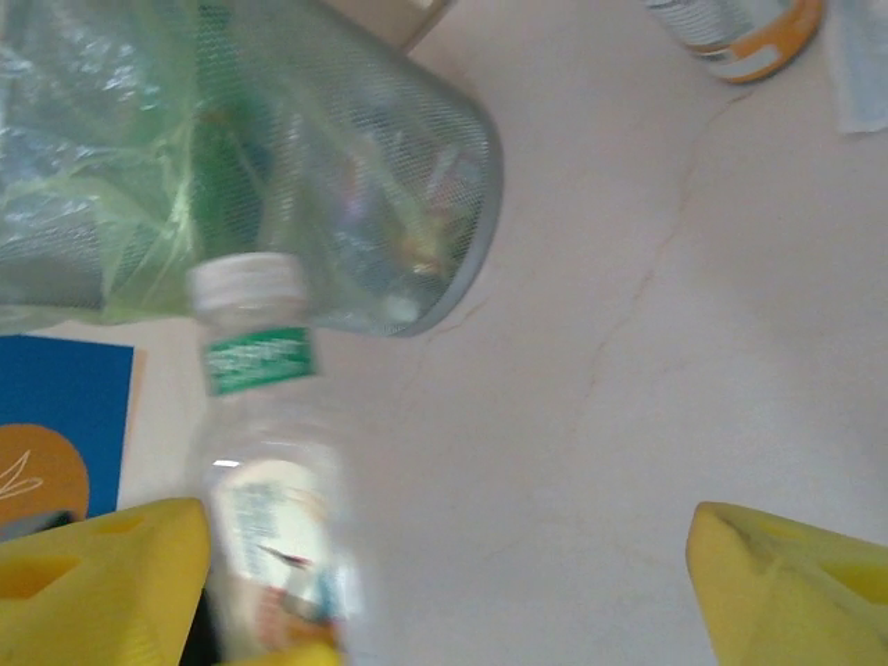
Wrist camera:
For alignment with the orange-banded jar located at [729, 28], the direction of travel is right.
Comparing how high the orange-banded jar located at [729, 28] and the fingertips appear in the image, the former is higher.
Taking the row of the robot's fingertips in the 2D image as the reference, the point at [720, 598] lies below it.
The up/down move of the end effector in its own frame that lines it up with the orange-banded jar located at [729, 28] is 0.085 m up.
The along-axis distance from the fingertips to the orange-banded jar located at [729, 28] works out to 0.192 m.
